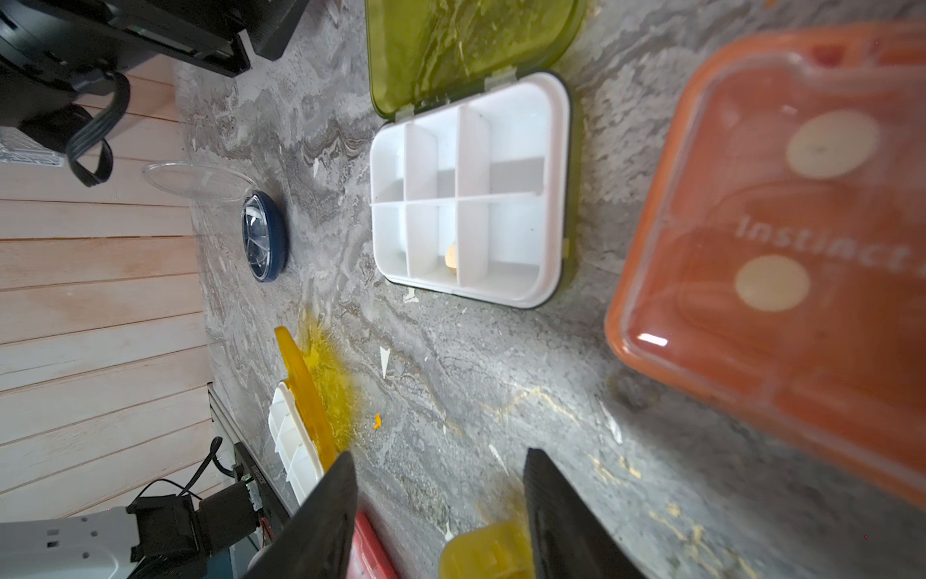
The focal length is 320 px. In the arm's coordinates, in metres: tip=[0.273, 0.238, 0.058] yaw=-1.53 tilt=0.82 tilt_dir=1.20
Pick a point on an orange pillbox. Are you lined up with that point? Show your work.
Orange pillbox: pixel (781, 241)
Where the gripper would land, going straight down: (530, 407)
Gap right in the picture ~ 0.062 m
Gap up in the picture ~ 0.064 m
Picture right, in the arm's axes = (cos(yaw), sin(yaw)) = (cos(-1.53), sin(-1.53)) = (0.041, -0.999)
Picture up, in the arm's axes = (-sin(yaw), cos(yaw)) = (0.999, 0.041)
Move = gap right * picture right + gap up * picture up = 0.062 * (0.041, -0.999) + 0.064 * (0.999, 0.041) = (0.066, -0.059) m
New position = tip + move = (0.273, 0.238) + (0.066, -0.059) = (0.339, 0.179) m
Distance to move = sqrt(0.066**2 + (-0.059)**2) = 0.089 m
Lined up (within 0.02 m)? 0.089 >= 0.02, so no
